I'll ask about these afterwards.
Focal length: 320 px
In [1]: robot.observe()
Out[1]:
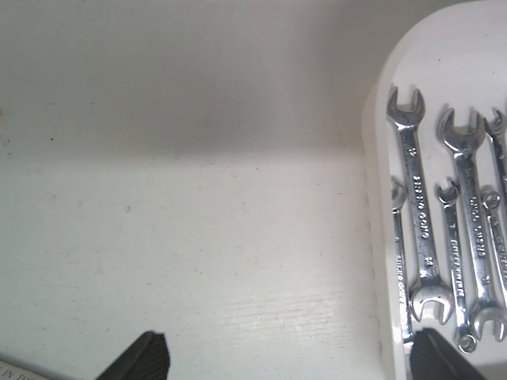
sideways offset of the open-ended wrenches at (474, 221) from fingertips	right: 5 inches
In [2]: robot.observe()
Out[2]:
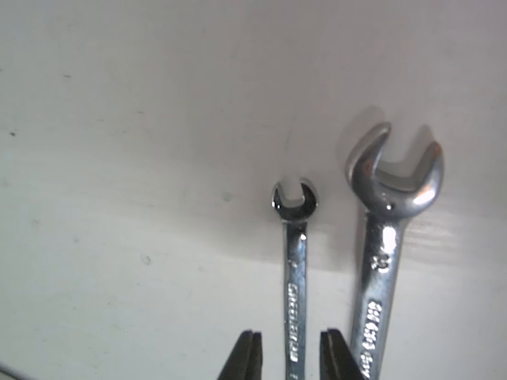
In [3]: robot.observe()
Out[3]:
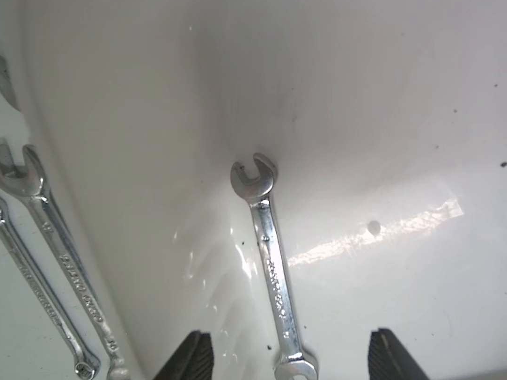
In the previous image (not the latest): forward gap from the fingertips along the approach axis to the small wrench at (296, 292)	1 inch
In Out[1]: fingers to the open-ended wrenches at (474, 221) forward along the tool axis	5 inches
